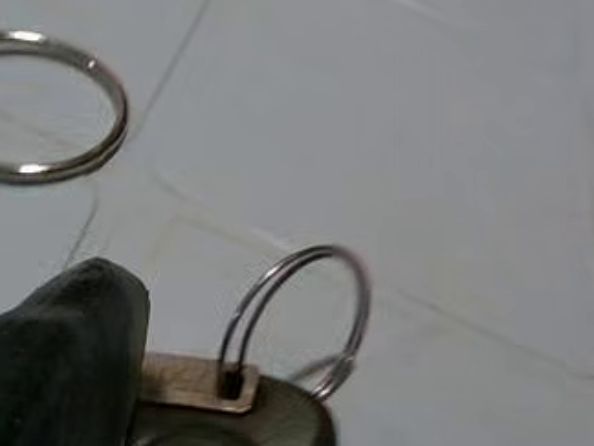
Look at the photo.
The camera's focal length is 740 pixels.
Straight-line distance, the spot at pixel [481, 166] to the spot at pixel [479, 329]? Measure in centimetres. My estimate is 5.2 centimetres.
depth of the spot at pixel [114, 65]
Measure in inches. Roughly 6.8 inches from the viewpoint.
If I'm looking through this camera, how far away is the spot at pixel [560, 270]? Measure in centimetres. The spot at pixel [560, 270] sits about 16.9 centimetres away.
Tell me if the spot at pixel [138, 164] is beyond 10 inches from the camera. nope
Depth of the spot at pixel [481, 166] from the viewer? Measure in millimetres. Close to 187 millimetres.
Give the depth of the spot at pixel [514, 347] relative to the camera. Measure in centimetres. 14.9 centimetres, roughly.
